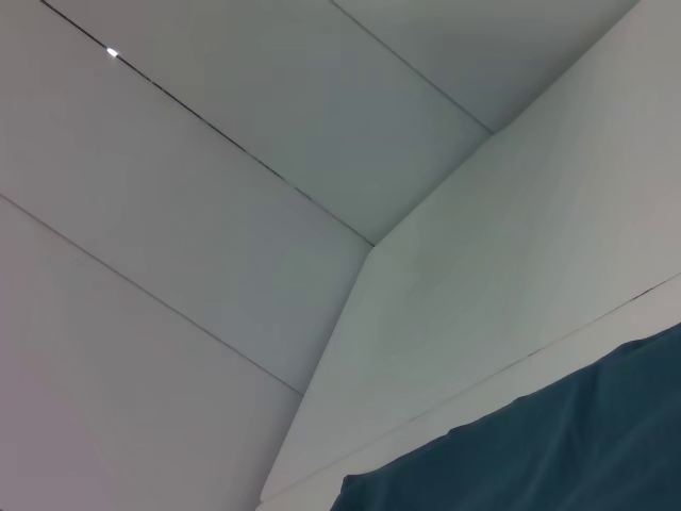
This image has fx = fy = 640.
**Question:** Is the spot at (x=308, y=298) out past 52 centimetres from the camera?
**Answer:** Yes

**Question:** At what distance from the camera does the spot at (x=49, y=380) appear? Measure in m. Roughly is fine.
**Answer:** 0.97 metres

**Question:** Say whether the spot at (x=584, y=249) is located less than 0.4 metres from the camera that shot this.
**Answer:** No

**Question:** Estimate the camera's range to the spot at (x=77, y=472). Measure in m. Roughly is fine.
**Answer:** 0.93 metres

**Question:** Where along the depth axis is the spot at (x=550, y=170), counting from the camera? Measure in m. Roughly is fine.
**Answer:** 0.78 metres

